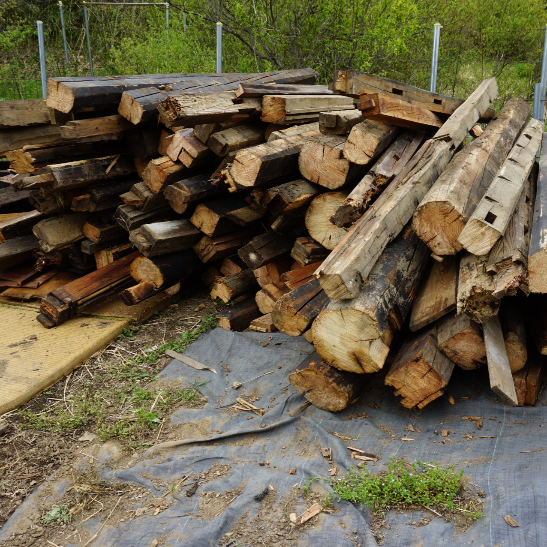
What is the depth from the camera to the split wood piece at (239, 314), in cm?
428.5
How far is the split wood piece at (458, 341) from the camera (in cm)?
292.2
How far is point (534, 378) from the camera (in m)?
3.016
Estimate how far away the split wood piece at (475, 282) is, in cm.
260.5
